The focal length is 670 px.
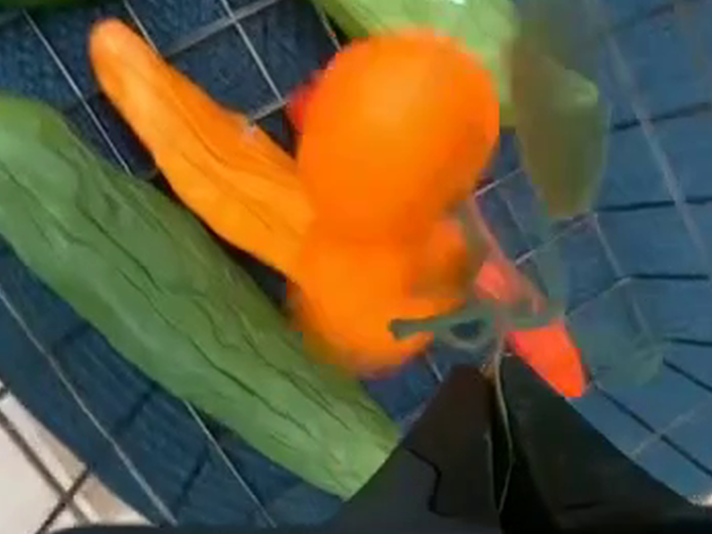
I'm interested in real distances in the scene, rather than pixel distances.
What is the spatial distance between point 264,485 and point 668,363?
0.540 ft

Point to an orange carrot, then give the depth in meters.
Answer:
[207, 160], 0.189 meters

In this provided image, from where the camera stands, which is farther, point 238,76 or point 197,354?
point 238,76

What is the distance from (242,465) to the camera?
0.762ft

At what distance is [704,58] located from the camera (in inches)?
9.44

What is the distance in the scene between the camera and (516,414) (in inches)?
3.23

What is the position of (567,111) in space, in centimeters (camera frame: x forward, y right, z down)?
(19.2, 6.3, -4.6)

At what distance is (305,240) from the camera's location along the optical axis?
0.190m

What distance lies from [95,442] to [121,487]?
0.060 feet

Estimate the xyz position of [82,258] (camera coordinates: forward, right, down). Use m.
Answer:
(0.174, -0.069, -0.002)

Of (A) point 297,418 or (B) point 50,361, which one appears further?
(B) point 50,361

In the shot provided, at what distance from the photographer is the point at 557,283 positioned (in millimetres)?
244

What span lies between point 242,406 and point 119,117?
0.094 m

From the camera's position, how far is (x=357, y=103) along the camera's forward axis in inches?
6.39

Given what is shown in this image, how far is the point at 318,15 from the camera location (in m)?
0.213

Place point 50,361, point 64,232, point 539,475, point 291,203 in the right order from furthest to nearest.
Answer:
point 50,361 → point 291,203 → point 64,232 → point 539,475

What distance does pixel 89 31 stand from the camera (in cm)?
20.3

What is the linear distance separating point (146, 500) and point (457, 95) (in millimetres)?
168
